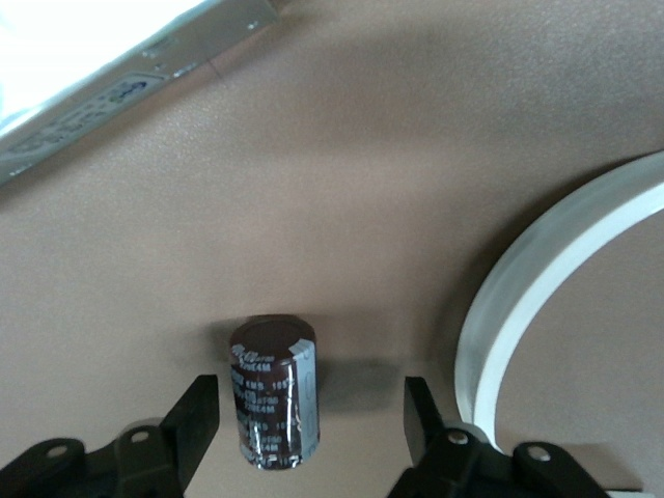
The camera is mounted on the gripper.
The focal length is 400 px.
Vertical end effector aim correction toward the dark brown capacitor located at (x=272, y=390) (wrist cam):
up
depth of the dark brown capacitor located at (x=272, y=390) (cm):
12.7
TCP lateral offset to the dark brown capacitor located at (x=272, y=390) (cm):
left 1.0
